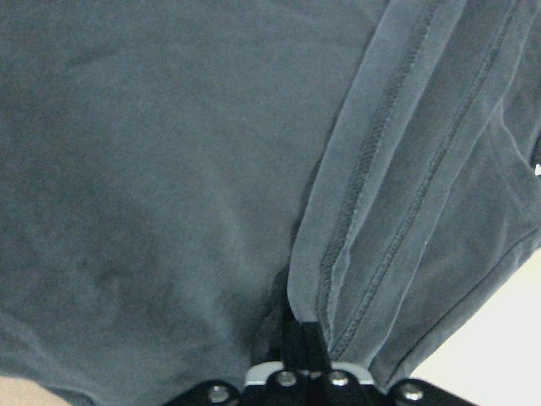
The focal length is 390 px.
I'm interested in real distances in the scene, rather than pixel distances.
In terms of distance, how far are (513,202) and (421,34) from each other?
117 millimetres

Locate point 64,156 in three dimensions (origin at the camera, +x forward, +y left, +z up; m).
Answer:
(0.144, 0.076, 0.017)

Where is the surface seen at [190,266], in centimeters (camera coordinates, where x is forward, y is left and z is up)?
(16.1, 3.3, -2.7)

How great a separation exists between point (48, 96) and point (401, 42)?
0.164 m

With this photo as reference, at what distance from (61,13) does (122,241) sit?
8.8cm

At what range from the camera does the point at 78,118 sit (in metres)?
0.146

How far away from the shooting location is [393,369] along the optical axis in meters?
0.216

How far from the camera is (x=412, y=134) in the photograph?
7.95 inches

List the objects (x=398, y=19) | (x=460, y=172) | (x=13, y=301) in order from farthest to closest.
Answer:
(x=460, y=172)
(x=398, y=19)
(x=13, y=301)

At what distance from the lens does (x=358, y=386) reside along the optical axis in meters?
0.104

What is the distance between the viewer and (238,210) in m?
0.173

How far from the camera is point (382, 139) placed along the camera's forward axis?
18.9 cm

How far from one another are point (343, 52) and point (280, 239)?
0.318 ft

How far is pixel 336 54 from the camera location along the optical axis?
0.191 metres

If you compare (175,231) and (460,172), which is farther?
(460,172)

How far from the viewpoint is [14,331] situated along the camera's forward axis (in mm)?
136

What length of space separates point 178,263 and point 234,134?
60 millimetres

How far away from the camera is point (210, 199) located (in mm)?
167

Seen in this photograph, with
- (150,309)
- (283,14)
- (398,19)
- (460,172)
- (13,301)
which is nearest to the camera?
(13,301)

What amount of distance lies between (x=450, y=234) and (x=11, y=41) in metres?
0.226

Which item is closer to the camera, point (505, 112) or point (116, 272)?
point (116, 272)

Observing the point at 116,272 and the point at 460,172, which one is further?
the point at 460,172

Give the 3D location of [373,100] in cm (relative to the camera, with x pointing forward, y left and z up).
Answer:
(19.3, -5.0, 5.0)
